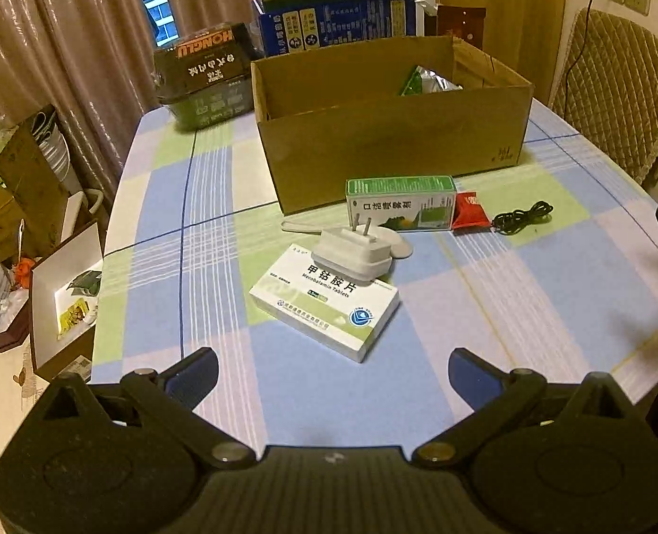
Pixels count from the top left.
Estimate how far from the lens the point at (433, 277) is. (in cm) Roughly is fine. Use a full sentence. The point at (433, 277) is at a depth of 34 cm.
Of the point at (263, 105) and the point at (306, 13), is the latter farther from the camera? Yes.
How far from the camera would you say the point at (633, 271) is? (in cm) Roughly is fine. Use a full sentence. In camera coordinates, the point at (633, 271) has a depth of 30 cm.
How far is the point at (192, 106) from where the picture was taken? (in cm) Roughly is fine. Use a full sentence. The point at (192, 106) has a depth from the camera of 54 cm.
Determine whether the point at (537, 316) is located at a distance greater than 20 cm from the camera. Yes.
Distance, the point at (537, 316) to the point at (263, 105)? (in cm) Roughly is fine. Use a full sentence. Measured point to point, the point at (537, 316) and the point at (263, 105) are 39 cm apart.
What's the straight distance from the point at (633, 271) over to the point at (513, 131)? (in cm) Roughly is fine. Use a full sentence. Measured point to point, the point at (633, 271) and the point at (513, 131) are 23 cm apart.
